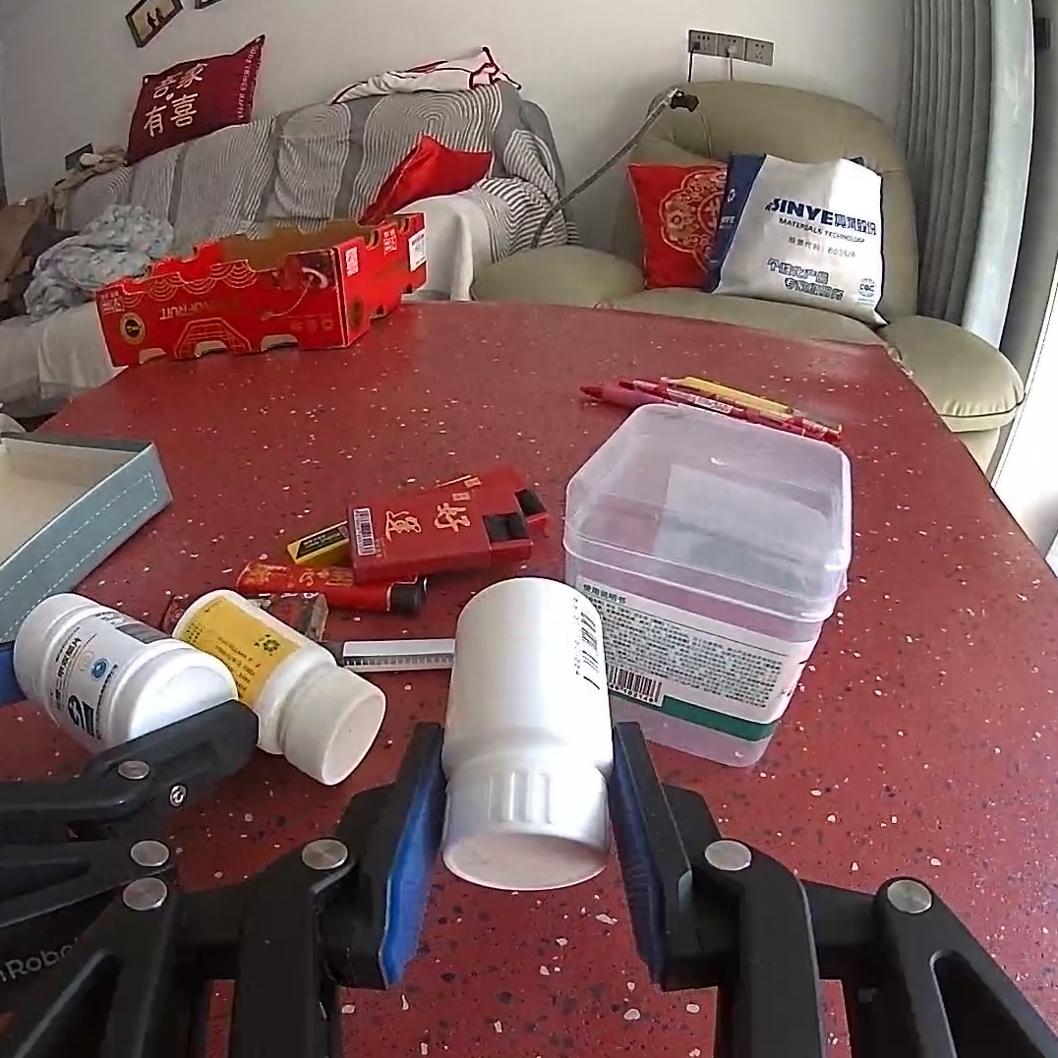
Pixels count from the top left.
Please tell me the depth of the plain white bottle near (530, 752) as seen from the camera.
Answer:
around 9.8 cm
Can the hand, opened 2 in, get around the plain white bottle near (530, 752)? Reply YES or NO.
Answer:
YES
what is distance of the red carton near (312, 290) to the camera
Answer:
around 43.9 cm
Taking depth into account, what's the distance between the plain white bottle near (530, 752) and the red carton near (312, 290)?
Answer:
around 47.2 cm
